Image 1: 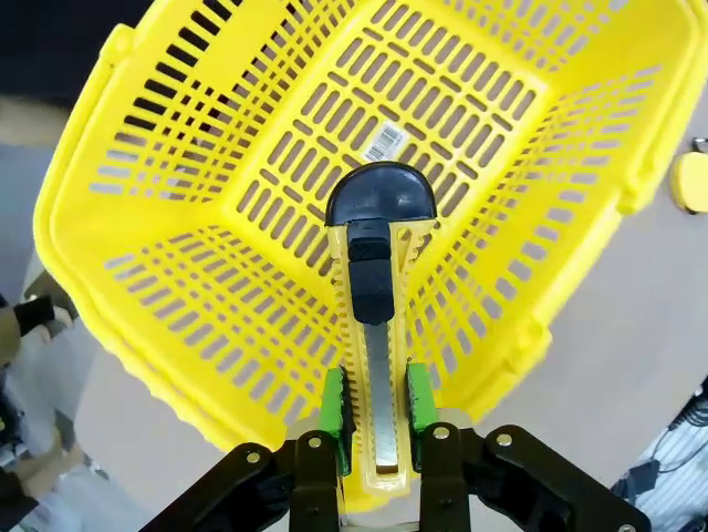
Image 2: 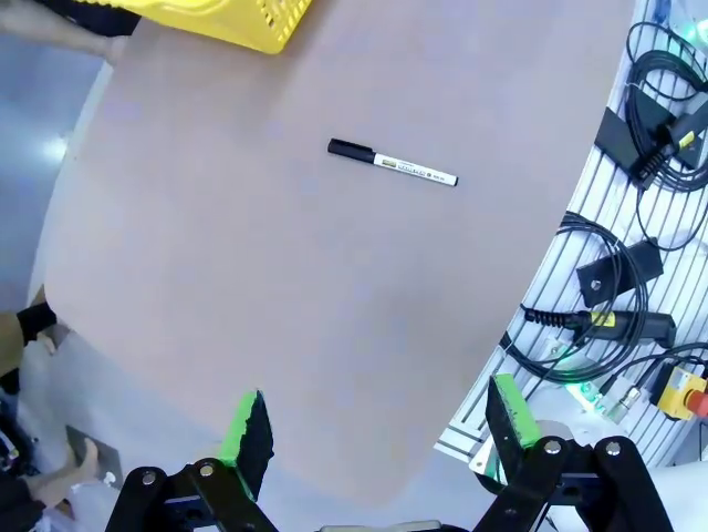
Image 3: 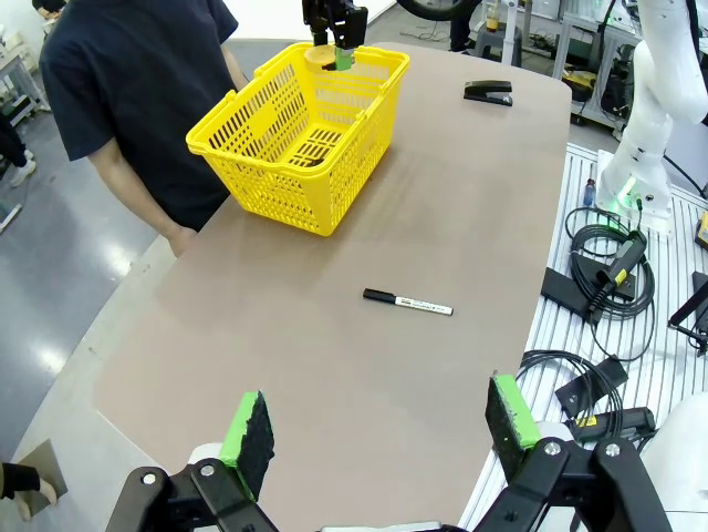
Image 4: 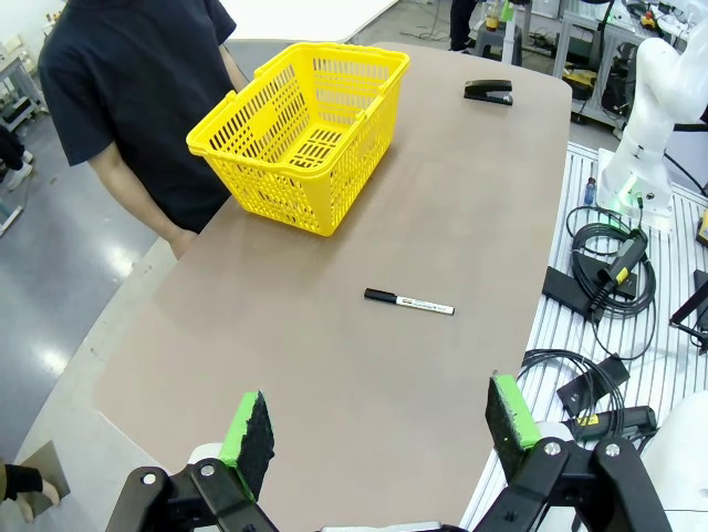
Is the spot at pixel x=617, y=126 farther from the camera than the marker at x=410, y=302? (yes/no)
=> Yes.
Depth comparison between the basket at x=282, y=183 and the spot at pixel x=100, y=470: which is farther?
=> The spot at pixel x=100, y=470.
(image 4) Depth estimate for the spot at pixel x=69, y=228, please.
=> Approximately 215.0 cm.
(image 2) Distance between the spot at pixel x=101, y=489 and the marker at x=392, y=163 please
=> Close to 228.9 cm.
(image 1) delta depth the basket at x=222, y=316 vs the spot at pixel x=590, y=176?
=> Approximately 7.7 cm.
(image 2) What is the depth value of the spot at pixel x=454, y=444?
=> I'd say 57.1 cm.
